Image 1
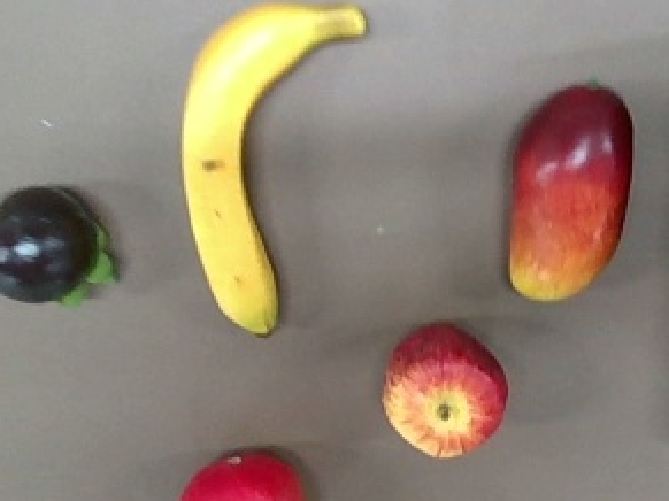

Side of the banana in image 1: left.
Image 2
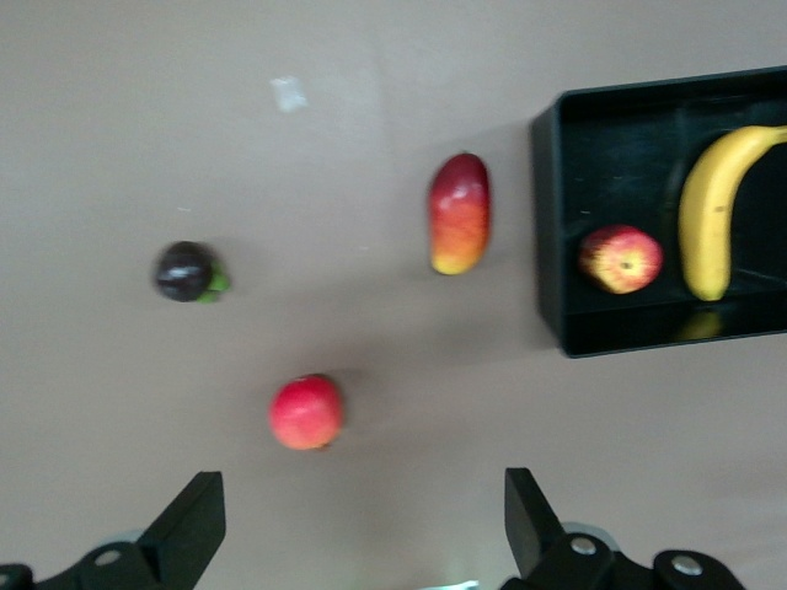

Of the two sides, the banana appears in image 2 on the right.
